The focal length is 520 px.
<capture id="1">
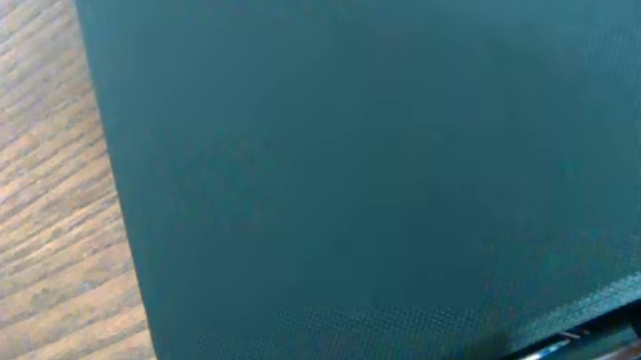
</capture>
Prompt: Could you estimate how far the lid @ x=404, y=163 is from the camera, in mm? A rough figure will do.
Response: 114 mm, roughly.

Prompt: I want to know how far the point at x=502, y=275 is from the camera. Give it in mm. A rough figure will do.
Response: The depth is 99 mm.

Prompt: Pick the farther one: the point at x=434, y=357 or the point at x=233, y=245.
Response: The point at x=233, y=245 is further away.

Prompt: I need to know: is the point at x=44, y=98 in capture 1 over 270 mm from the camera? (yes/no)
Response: no

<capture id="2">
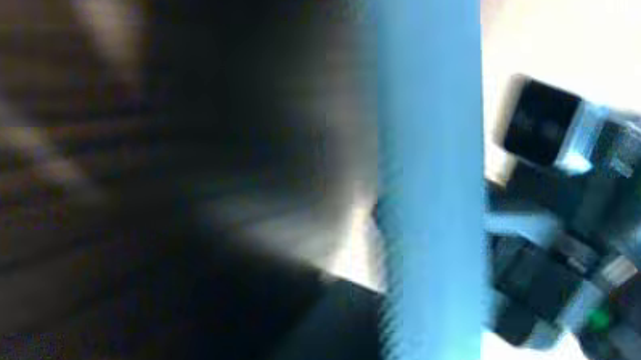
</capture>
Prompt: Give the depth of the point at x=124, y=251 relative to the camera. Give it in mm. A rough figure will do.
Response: It's about 86 mm away.

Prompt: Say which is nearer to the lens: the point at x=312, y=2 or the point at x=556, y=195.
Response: the point at x=312, y=2

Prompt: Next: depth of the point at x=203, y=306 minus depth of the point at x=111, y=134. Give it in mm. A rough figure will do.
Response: 56 mm farther.

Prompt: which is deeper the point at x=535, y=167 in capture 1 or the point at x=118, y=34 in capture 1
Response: The point at x=118, y=34 in capture 1, I'd say.

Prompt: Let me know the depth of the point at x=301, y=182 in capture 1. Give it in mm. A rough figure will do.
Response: Roughly 121 mm.

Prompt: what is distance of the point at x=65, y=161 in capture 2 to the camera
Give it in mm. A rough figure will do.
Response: 66 mm from the camera.

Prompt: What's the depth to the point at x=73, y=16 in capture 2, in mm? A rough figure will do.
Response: That's 60 mm.

